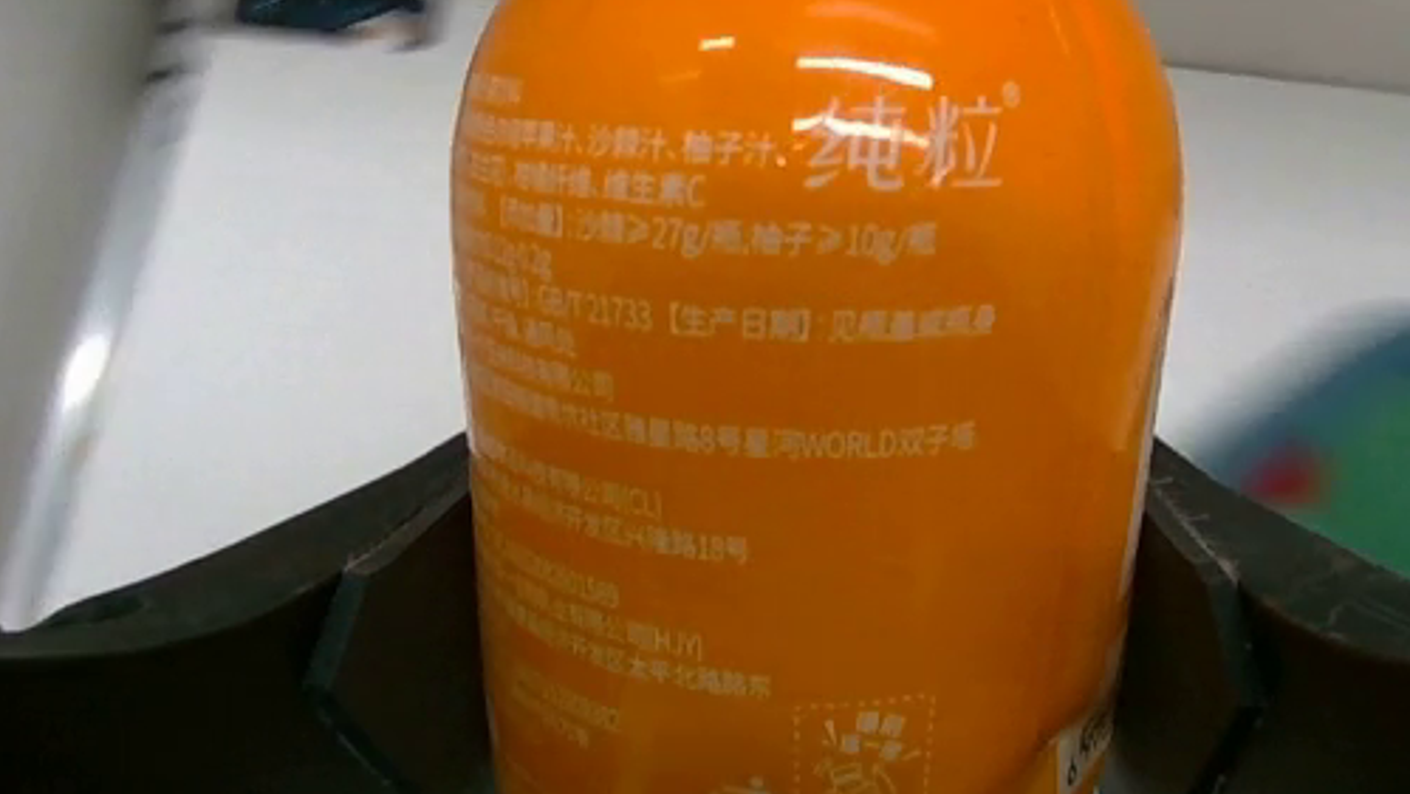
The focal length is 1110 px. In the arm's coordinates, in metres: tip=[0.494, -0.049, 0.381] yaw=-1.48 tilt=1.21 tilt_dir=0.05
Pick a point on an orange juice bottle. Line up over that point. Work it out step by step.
Orange juice bottle: pixel (818, 306)
Where the gripper would land: (817, 412)
Gap right in the picture: about -0.006 m
Gap up in the picture: about -0.010 m (measured in the arm's xy plane; from this camera angle, the point appears above the landing spot)
Picture right, in the arm's axes = (cos(yaw), sin(yaw)) = (cos(-1.48), sin(-1.48)) = (0.091, -0.996)
Picture up, in the arm's axes = (-sin(yaw), cos(yaw)) = (0.996, 0.091)
Move = gap right * picture right + gap up * picture up = -0.006 * (0.091, -0.996) + (-0.010) * (0.996, 0.091) = (-0.011, 0.005) m
Target = tip + move = (0.494, -0.049) + (-0.011, 0.005) = (0.483, -0.044) m
Distance to move = sqrt((-0.011)^2 + 0.005^2) = 0.012 m
Lined up already (within 0.02 m)? 0.012 < 0.02, so yes
